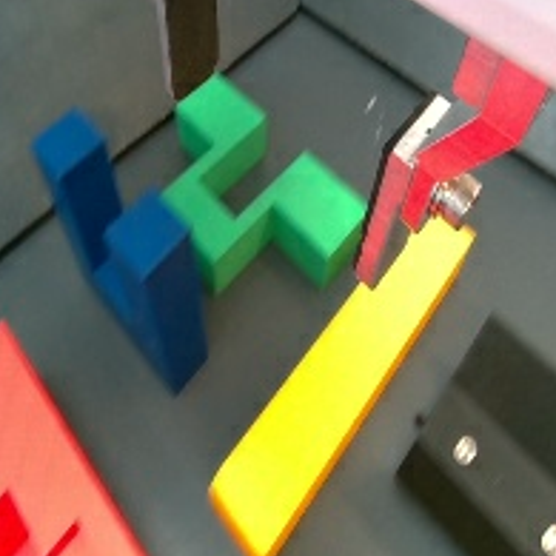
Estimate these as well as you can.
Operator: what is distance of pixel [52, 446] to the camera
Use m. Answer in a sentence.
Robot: Relative to the camera, pixel [52, 446] sits at a depth of 0.207 metres.
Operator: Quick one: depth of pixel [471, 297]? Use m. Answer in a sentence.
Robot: Pixel [471, 297] is at a depth of 0.318 metres.
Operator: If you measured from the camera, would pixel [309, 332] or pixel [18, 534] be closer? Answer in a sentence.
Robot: Between pixel [309, 332] and pixel [18, 534], the lens is nearest to pixel [18, 534].
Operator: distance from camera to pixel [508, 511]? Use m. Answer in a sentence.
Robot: The z-distance from the camera to pixel [508, 511] is 0.252 metres.
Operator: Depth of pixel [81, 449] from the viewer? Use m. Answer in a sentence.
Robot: Pixel [81, 449] sits 0.258 metres from the camera.
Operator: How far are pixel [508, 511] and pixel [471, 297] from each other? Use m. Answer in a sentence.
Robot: The estimated distance from pixel [471, 297] to pixel [508, 511] is 0.107 metres.
